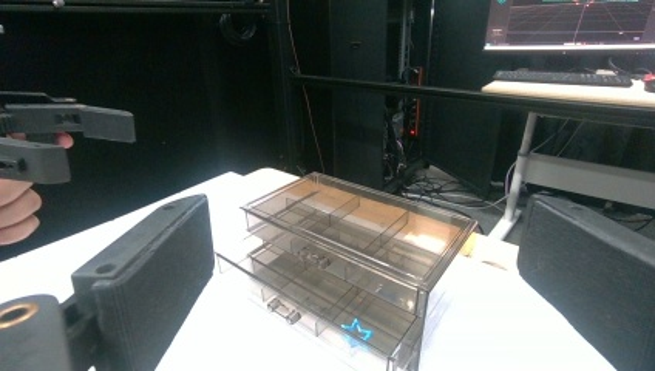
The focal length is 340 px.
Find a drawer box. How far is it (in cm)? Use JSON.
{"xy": [346, 252], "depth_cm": 30.7}
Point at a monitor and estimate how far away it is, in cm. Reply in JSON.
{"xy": [558, 27], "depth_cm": 131.4}
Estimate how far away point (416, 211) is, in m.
0.392
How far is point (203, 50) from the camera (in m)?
1.273
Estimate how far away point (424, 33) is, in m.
2.041
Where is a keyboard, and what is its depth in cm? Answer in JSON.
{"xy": [524, 76], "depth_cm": 130.2}
